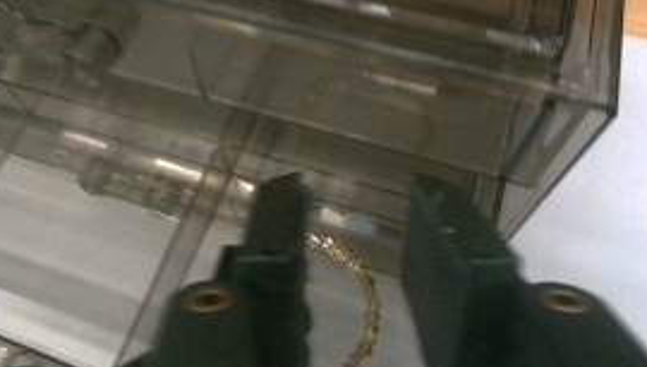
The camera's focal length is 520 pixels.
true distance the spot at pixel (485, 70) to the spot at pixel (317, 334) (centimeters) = 11.1
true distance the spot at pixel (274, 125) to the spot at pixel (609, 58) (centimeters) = 7.3
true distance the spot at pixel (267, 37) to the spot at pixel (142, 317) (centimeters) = 11.5
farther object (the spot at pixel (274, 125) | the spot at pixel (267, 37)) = spot at pixel (274, 125)
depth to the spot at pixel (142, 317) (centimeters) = 17.4
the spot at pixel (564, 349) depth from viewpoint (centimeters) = 6.2
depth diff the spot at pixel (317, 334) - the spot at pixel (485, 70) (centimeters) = 8.1
